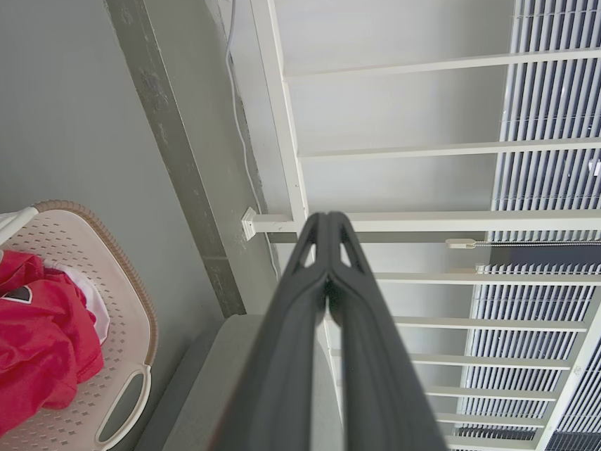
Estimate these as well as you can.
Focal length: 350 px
Is it the spot at (589, 194) or the spot at (279, 257) that's farther from the camera? -> The spot at (279, 257).
Given the spot at (511, 293) and the spot at (112, 263), return the one closer to the camera. -> The spot at (112, 263).
Is the spot at (381, 200) at a shallower depth than the spot at (117, 283)? Return a boolean. -> False
How far into the scene is the spot at (67, 264), counting from the camera? Measure in cm. -> 47.5 centimetres.
Could you work out the distance between the spot at (381, 200) and the spot at (67, 264)? Measure in cm. -> 87.6 centimetres.
